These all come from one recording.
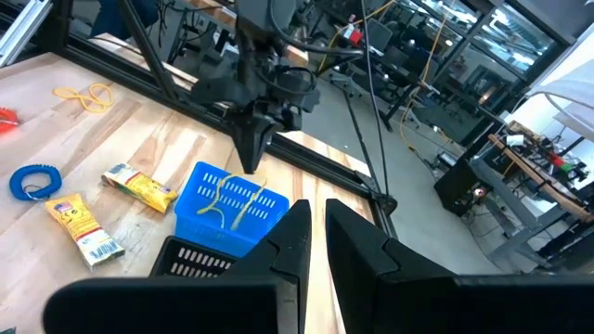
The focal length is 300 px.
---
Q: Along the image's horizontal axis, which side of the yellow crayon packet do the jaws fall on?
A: Right
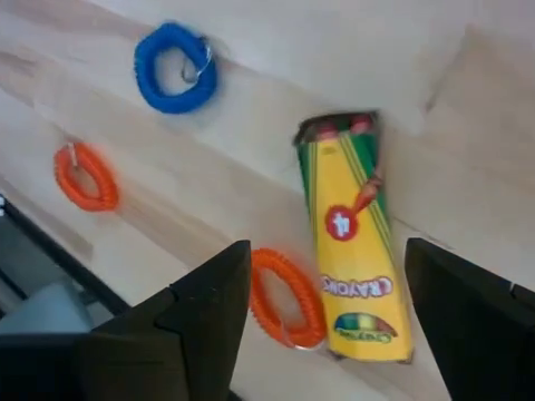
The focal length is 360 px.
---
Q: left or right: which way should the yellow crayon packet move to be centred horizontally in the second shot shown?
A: Left
